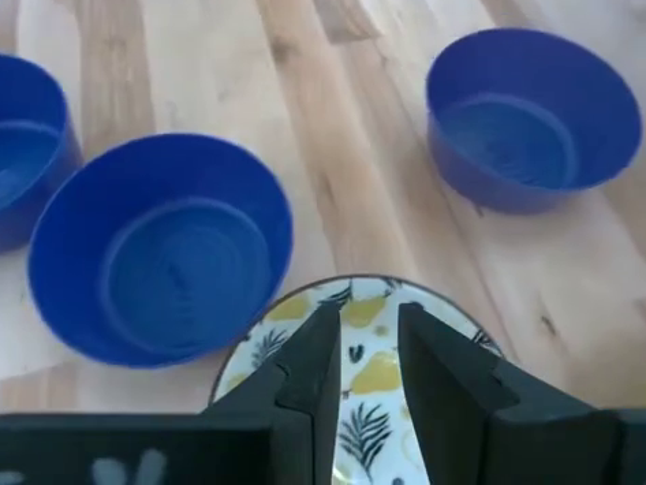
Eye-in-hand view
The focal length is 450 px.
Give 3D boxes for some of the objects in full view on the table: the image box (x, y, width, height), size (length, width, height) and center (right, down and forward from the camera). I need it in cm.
1. blue plastic bowl: [426, 29, 216, 184], [11.6, 11.1, 4.2], [11.3, -6.9, 26.0] cm

